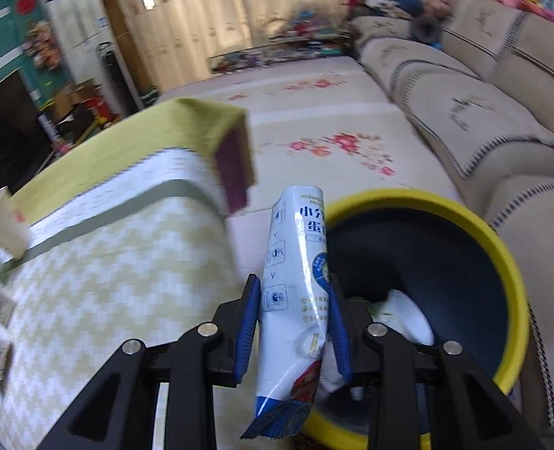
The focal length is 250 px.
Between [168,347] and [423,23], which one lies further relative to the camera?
[423,23]

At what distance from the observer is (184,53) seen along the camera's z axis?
2.076 m

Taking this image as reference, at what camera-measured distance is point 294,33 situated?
187.6 cm

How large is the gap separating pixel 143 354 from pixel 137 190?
199mm

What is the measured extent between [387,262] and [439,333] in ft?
0.428

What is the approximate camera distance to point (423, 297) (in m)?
0.290

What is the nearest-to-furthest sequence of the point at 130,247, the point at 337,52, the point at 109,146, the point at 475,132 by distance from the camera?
the point at 130,247, the point at 109,146, the point at 475,132, the point at 337,52

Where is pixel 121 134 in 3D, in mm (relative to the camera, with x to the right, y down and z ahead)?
(-215, -122, 285)

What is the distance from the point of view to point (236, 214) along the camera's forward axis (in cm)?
88.2

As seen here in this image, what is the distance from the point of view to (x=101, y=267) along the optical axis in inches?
6.98

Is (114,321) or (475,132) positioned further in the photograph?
(475,132)

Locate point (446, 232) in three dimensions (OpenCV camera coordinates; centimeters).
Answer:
(16.8, 0.8, 21.2)

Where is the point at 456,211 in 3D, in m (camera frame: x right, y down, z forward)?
(0.169, -0.012, 0.195)

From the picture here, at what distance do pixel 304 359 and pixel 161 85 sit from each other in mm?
3017

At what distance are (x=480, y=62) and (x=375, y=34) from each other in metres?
0.741

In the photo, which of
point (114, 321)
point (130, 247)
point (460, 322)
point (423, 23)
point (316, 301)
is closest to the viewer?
point (316, 301)

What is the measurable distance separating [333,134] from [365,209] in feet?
3.124

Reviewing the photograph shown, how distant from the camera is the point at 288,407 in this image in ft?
0.258

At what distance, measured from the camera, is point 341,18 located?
1821 mm

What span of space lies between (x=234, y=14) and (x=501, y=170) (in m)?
2.637

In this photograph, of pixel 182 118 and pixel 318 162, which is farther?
pixel 318 162

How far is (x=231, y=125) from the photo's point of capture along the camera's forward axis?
1.219ft

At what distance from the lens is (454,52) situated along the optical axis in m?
1.045
